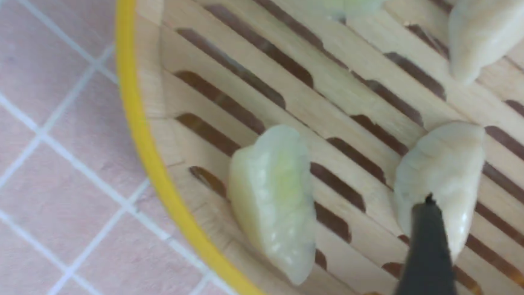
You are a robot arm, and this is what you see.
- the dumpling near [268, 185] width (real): 29 millimeters
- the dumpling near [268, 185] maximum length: 48 millimeters
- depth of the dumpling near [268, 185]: 191 millimeters
